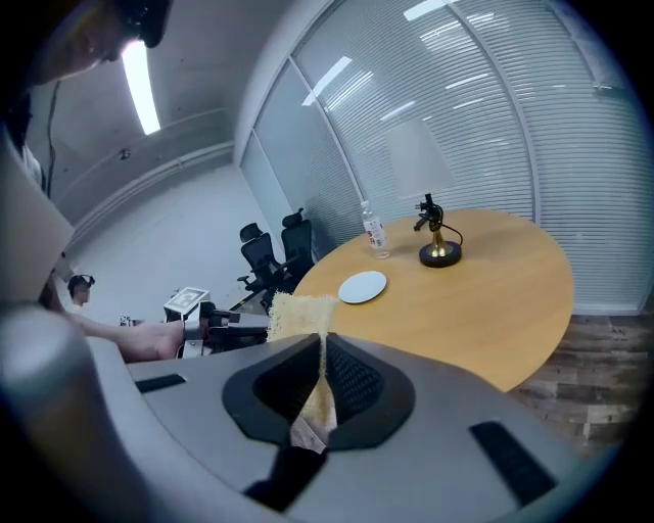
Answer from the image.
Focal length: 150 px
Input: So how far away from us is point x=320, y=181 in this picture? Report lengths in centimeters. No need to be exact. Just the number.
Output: 137
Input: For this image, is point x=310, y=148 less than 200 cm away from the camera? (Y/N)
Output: Y.
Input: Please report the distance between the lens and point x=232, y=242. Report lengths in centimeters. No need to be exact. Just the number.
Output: 265
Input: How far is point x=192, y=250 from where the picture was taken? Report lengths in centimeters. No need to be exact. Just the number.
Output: 225
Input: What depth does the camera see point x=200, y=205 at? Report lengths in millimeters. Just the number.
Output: 2270
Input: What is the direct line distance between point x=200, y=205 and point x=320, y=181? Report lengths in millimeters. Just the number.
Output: 2430
